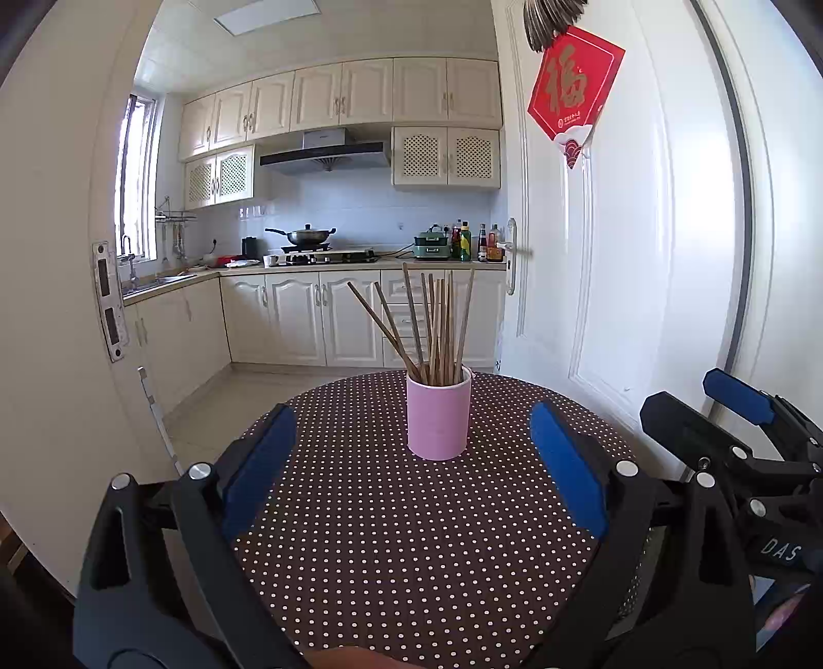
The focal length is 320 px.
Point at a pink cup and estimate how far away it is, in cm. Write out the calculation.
Position in the image: (435, 412)
Edges: (407, 413), (469, 413)
Span in the image = 469 - 407 = 62 px
Actual span ≈ 7.2 cm
Distance = focal length · actual span / span in the image = 320 · 7.2 / 62 = 37.2 cm
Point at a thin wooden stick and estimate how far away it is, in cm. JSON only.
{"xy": [458, 365], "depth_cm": 38.3}
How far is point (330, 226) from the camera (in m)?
2.219
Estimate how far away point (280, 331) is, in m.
1.953
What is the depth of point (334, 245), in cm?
225.2
